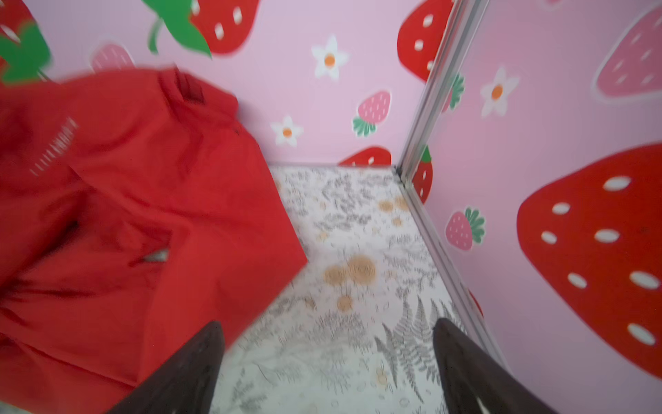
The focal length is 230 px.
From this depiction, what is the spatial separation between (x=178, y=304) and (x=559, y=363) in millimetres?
420

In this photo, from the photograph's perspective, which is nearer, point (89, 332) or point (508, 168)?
point (89, 332)

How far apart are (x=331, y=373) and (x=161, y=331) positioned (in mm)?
184

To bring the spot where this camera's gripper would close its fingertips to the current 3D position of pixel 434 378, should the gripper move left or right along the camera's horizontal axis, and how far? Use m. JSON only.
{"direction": "right", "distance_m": 0.120}

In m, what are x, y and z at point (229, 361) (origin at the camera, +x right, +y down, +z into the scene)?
(-0.104, 0.157, 0.248)

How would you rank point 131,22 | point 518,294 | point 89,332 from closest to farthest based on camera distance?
point 89,332
point 518,294
point 131,22

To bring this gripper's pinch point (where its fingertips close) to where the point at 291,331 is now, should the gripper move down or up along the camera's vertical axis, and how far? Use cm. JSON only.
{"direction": "down", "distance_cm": 9.0}

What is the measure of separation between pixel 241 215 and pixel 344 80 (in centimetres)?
28.0

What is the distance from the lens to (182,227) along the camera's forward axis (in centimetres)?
30.3

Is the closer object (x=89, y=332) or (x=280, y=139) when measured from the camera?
(x=89, y=332)

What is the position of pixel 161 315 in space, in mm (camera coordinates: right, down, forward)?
(-179, 113, 250)

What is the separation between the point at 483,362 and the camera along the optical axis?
0.231 feet

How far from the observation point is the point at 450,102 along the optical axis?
414 millimetres

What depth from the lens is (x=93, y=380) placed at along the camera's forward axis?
0.209m

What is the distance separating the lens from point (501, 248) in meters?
0.318

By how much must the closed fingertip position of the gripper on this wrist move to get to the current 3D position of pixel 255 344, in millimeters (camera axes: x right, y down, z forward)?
(-81, 97, 167)

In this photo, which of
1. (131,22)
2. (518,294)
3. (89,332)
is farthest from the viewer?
(131,22)

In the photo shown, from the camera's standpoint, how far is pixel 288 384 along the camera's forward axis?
240 mm

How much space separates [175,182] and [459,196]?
0.453 meters

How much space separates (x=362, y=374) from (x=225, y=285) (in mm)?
183

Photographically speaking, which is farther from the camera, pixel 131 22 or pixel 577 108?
pixel 131 22

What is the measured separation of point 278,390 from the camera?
0.775 feet

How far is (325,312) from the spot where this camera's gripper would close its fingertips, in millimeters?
214

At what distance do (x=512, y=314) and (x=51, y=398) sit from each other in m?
0.489

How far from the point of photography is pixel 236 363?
24.7 centimetres

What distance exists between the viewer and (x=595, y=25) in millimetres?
222

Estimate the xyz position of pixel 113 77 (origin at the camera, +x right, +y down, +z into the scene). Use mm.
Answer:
(-282, -156, 306)
